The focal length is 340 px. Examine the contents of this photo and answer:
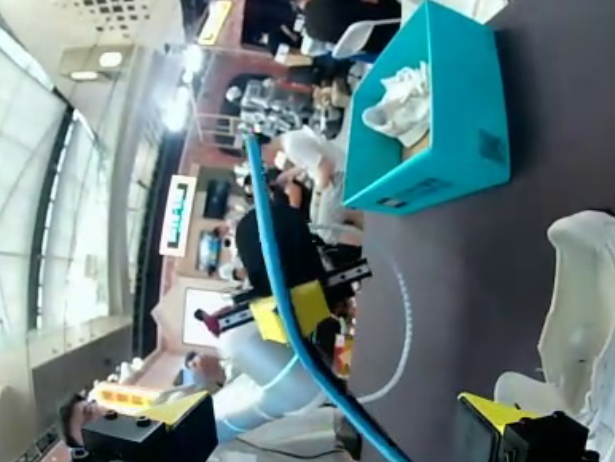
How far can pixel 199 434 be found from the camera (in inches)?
3.46

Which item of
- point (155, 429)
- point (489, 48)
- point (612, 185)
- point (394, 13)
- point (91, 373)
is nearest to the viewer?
point (155, 429)

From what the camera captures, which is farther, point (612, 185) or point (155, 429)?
point (612, 185)

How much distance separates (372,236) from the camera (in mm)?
917

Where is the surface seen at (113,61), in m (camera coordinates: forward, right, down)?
(4.981, -3.659, -3.310)

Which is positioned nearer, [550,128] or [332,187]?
[550,128]

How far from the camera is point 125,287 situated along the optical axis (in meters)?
6.360

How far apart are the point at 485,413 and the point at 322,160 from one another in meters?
2.331

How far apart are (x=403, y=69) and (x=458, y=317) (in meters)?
0.461

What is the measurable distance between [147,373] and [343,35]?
19.924 ft

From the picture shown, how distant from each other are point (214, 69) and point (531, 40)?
655.2 cm

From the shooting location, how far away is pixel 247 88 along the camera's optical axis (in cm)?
464.2

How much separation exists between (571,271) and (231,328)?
30.4cm

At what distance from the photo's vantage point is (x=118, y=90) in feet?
17.297

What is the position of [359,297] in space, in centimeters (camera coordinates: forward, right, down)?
(94.4, 14.9, 18.9)

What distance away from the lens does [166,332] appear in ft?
20.896

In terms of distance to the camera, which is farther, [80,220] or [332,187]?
[80,220]

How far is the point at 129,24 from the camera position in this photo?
15.223 feet

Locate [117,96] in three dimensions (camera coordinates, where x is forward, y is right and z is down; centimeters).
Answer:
(531.2, -363.5, -267.3)

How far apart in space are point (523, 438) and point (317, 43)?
3.185 meters

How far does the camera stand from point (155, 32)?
510.3 centimetres

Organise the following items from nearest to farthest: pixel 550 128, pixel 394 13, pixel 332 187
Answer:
pixel 550 128
pixel 394 13
pixel 332 187

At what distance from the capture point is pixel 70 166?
16.606ft
